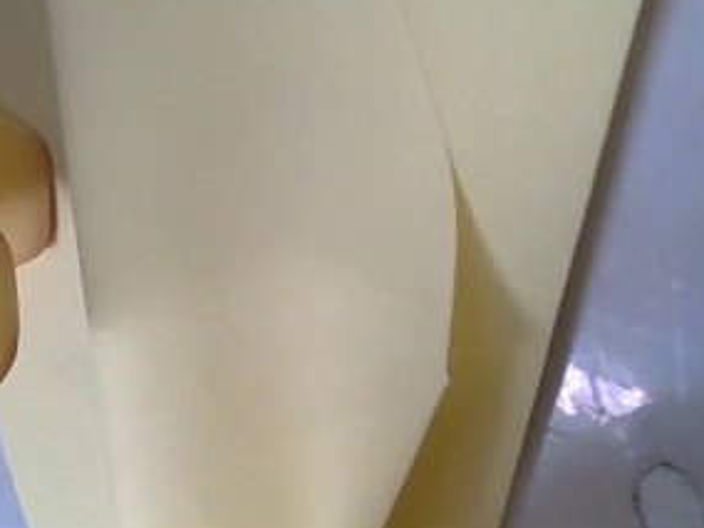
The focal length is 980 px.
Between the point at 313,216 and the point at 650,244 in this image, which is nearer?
the point at 650,244

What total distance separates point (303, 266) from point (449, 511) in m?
0.025

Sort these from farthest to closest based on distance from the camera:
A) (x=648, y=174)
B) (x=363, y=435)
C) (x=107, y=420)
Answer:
(x=107, y=420) → (x=363, y=435) → (x=648, y=174)

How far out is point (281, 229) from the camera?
9.0 centimetres

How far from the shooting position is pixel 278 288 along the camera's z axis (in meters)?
0.091

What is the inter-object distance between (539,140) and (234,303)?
1.50 inches

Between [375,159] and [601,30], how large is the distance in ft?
0.073

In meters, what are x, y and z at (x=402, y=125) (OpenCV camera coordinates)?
(0.004, -0.011, 0.078)

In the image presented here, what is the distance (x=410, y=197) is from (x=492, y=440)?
0.067ft

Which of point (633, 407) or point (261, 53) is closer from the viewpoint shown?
point (633, 407)

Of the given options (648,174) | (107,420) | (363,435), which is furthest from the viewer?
(107,420)

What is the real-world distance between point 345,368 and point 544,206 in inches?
0.97

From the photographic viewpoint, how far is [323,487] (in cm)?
9.0

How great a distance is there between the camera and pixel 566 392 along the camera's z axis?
71 millimetres

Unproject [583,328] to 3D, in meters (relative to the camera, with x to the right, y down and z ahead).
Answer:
(0.016, 0.005, 0.070)

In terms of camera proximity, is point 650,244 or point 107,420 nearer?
point 650,244

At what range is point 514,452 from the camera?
0.248 feet

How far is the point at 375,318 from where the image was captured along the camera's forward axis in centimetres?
8.3

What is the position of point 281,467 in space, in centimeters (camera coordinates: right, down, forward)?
(-0.7, 2.0, 9.3)

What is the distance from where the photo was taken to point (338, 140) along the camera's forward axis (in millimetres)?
83

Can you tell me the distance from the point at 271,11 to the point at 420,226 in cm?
2.4

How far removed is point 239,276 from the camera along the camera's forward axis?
3.74 inches

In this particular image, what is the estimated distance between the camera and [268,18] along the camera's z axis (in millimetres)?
87
